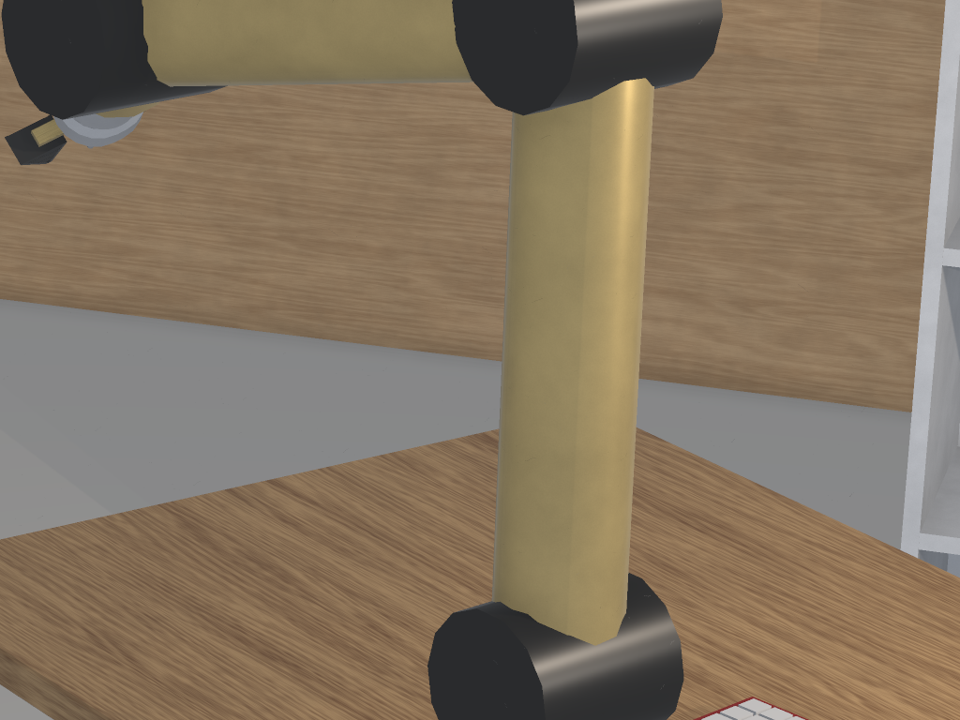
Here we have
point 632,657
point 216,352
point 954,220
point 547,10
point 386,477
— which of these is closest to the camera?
point 547,10

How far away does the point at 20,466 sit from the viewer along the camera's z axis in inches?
205.26

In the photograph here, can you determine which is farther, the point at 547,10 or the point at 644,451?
the point at 644,451

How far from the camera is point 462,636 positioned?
2.577 metres

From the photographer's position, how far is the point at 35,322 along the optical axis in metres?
5.746

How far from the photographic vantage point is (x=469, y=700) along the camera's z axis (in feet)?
8.478

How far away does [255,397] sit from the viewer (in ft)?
18.035

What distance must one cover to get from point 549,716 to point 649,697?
3.40 inches

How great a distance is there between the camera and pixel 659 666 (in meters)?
2.594

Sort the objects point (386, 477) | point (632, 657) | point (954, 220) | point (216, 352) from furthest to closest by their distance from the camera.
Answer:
point (216, 352)
point (954, 220)
point (386, 477)
point (632, 657)

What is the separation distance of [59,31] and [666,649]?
54.5 cm

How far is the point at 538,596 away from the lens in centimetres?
255.0

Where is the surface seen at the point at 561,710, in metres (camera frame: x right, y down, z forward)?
(0.050, 0.215, 2.540)

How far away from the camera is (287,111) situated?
5.643 meters

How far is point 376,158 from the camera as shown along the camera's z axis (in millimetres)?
5632

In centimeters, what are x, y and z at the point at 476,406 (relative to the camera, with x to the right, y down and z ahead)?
(-0.4, 6.2, 550.0)

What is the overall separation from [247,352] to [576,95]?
3264 millimetres

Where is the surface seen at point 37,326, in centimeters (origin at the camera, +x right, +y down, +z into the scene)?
(-61.3, -4.6, 573.1)

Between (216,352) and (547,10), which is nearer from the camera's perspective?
(547,10)

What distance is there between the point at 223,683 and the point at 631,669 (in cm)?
39.7

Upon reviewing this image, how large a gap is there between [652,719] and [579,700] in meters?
0.077

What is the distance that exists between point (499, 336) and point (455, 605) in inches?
104.62
